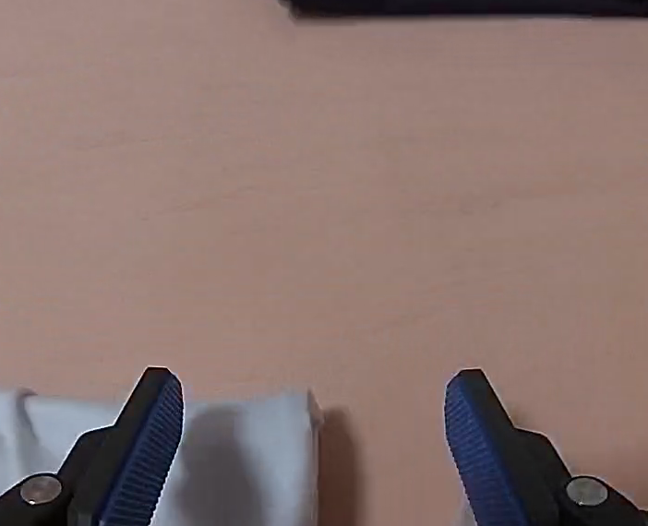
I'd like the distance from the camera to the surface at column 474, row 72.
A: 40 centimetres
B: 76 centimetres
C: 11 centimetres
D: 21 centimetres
D
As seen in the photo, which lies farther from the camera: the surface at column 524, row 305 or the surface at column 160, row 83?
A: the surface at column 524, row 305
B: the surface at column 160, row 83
B
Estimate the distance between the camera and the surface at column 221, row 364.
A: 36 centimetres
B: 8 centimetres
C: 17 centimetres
C
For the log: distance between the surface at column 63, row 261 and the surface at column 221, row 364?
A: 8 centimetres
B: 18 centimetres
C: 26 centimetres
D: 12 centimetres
A
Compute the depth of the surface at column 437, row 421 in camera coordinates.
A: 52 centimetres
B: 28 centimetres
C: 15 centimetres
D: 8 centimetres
C
